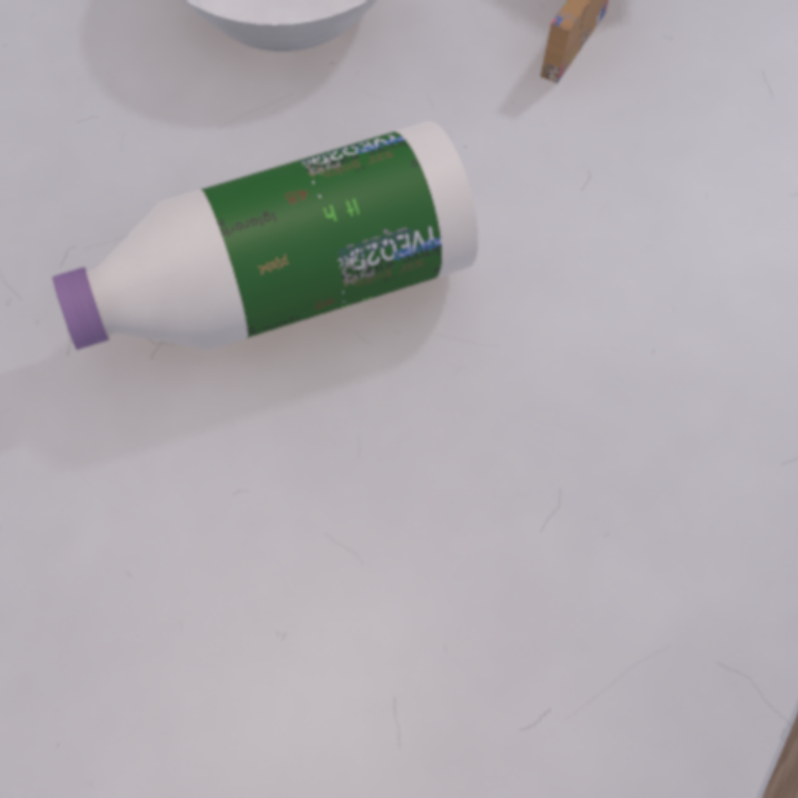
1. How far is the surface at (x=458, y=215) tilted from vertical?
39 deg.
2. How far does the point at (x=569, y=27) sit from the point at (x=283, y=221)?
0.17 metres.
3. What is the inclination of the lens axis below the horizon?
62 deg.
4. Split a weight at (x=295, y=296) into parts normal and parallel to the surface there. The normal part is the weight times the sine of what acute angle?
14 deg.
